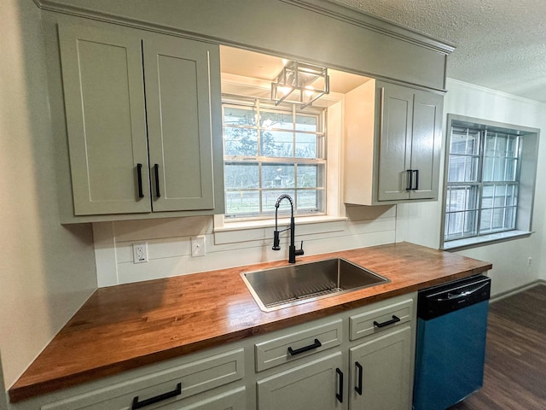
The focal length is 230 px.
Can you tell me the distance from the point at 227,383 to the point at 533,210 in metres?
4.47

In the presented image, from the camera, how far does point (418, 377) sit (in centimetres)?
138

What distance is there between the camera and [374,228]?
6.90ft

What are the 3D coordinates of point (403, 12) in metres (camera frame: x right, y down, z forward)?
(0.82, -1.20, 1.44)

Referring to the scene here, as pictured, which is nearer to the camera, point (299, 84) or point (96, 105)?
point (96, 105)

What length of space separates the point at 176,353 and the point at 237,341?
0.75 feet

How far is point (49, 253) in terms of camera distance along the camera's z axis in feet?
2.91

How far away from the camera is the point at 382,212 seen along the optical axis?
213 centimetres

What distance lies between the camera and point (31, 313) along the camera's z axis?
0.78 metres

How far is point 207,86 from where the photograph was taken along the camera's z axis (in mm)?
1135

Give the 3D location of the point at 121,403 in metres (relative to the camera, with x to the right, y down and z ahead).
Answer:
(-0.51, 0.67, 0.78)

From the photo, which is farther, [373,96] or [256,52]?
[373,96]

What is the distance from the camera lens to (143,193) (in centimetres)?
106

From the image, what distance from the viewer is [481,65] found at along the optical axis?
210cm

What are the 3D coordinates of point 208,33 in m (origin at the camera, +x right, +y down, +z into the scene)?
(-0.31, -0.83, 1.12)

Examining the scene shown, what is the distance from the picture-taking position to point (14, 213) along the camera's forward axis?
0.73 meters

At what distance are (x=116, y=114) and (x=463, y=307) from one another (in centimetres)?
218

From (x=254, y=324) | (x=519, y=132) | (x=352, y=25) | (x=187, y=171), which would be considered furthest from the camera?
(x=519, y=132)

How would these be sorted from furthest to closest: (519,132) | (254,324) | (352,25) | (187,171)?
(519,132) → (352,25) → (187,171) → (254,324)

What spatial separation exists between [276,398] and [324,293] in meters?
0.77

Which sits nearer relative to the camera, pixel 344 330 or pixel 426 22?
pixel 344 330

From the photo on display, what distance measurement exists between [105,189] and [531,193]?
15.7 feet

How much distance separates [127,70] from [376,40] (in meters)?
1.50
